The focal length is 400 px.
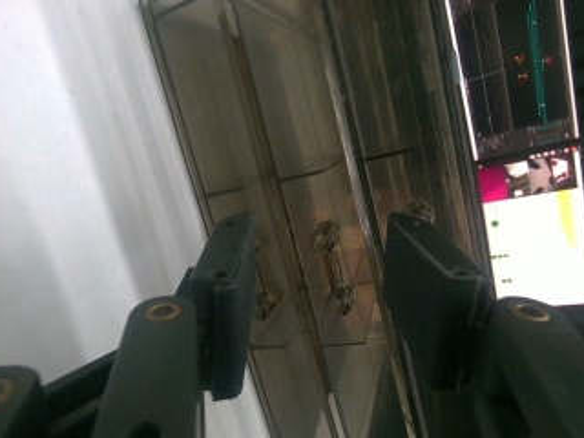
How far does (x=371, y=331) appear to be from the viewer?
0.154m

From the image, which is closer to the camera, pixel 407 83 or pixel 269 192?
pixel 407 83

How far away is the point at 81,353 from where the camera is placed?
0.105 m

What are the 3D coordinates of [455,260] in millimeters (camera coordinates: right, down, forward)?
(31, 8, 76)

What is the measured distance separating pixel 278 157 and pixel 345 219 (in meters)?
0.034

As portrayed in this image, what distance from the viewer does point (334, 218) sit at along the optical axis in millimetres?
147

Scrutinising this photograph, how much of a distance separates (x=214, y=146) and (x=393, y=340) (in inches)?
3.96

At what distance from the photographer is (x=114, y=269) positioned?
0.393 feet

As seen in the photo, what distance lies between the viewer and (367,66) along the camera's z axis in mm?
132

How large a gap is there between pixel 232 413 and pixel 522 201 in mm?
1490

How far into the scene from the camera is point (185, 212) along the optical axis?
0.157m

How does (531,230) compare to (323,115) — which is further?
(531,230)

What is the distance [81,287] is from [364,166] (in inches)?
3.82

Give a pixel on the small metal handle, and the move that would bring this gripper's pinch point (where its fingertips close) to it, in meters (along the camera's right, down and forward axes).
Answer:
(329, 265), offset (0.009, 0.011, 0.034)

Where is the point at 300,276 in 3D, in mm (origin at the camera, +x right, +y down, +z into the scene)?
(3, 23, 157)

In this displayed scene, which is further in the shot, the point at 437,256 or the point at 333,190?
the point at 333,190

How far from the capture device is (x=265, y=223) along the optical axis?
0.511ft

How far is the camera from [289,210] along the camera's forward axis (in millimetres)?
152
